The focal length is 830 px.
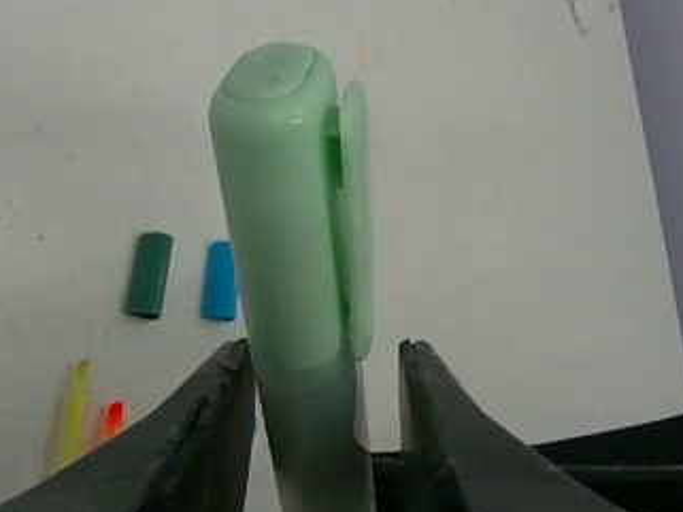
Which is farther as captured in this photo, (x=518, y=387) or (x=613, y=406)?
(x=613, y=406)

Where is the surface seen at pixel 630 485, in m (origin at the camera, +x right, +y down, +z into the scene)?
(0.055, 0.043, 0.155)

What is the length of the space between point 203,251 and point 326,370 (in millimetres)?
213

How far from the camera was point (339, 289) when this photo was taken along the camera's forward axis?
4.54 inches

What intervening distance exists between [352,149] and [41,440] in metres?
0.202

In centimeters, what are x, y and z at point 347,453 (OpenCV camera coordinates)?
(0.1, 3.1, 13.1)

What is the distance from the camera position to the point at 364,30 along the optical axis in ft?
1.377

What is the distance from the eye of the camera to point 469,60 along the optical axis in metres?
0.490

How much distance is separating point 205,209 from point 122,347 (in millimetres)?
66

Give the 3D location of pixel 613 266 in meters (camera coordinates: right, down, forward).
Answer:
(0.197, 0.008, 0.592)

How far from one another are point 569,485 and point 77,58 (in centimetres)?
26.0

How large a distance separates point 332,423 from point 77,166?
0.197 meters

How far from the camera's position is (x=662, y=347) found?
637 millimetres

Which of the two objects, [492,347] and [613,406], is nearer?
[492,347]

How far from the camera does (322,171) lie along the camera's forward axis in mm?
104

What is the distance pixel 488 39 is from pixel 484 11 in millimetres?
19

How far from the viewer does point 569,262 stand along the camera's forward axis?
543mm

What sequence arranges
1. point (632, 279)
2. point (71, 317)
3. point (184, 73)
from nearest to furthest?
point (71, 317)
point (184, 73)
point (632, 279)

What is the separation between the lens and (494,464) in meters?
0.093

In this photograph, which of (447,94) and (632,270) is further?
(632,270)

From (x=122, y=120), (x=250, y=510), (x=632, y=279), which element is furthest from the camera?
(x=632, y=279)

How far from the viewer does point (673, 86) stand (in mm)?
704

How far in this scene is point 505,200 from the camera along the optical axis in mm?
496
